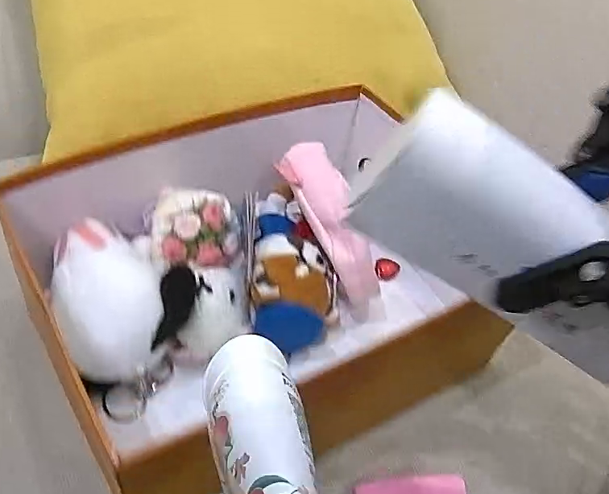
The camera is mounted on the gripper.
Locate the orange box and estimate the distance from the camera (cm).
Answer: column 192, row 454, 25.5cm
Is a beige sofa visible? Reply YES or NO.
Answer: YES
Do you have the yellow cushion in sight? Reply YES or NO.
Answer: YES
